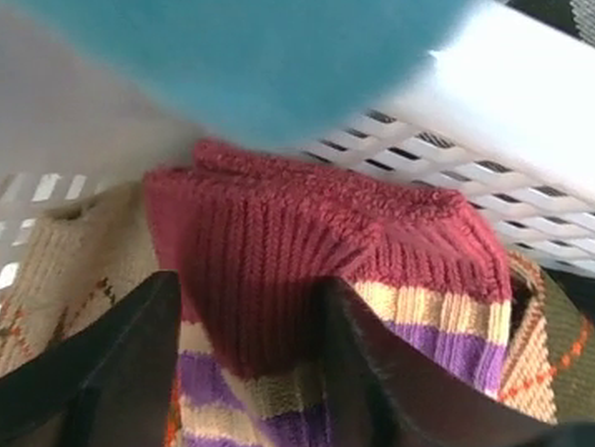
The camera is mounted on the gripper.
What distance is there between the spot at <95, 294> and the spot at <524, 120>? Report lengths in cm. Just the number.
11.9
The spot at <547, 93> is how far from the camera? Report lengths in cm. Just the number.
8.7
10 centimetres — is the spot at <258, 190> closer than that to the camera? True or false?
False
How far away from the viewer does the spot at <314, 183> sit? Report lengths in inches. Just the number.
5.3
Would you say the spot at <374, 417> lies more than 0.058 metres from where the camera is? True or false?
True
